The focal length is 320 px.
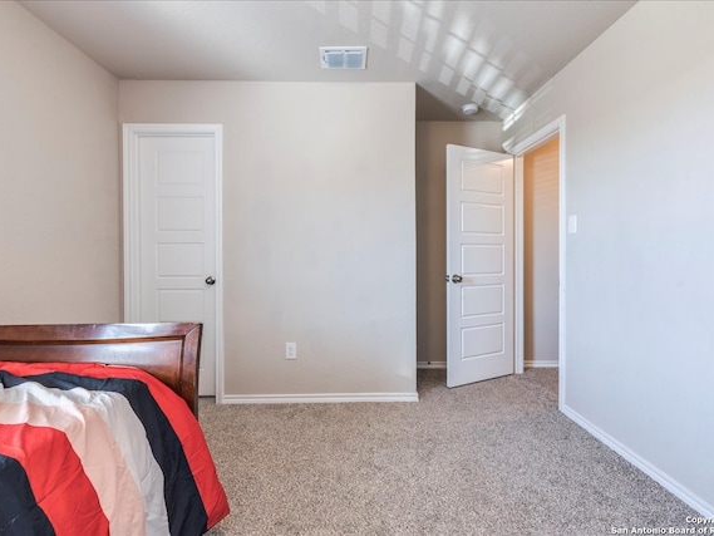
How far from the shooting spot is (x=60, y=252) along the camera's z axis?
6.34 feet

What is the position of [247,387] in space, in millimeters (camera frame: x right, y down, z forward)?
(-822, 895, 2434)

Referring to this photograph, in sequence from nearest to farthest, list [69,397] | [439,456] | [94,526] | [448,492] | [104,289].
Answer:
[94,526]
[69,397]
[448,492]
[439,456]
[104,289]

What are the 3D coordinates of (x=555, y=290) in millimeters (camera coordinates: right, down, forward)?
(1949, 223, 3212)

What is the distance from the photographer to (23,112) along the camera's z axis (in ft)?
5.57

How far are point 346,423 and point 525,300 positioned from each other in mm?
2161

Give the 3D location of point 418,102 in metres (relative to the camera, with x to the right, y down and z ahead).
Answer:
(0.52, -1.41, 2.77)

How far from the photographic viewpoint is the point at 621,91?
1779 millimetres

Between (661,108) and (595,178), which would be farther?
(595,178)

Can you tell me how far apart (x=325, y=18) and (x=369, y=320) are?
1912 millimetres

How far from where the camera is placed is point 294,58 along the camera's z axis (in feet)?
6.98

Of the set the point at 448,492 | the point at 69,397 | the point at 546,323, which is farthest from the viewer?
the point at 546,323

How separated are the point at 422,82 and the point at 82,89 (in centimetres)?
230

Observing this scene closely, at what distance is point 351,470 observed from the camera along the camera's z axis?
1.65 m

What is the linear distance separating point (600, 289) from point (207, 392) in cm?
278

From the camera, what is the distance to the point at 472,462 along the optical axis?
5.62ft

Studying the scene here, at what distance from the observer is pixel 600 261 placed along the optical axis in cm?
193

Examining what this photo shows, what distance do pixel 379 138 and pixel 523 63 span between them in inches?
41.6

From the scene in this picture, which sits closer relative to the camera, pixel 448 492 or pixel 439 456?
pixel 448 492

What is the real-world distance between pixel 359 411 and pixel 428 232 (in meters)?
1.78

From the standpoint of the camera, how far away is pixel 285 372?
245 cm

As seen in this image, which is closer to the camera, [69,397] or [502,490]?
[69,397]

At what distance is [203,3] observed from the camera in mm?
1657
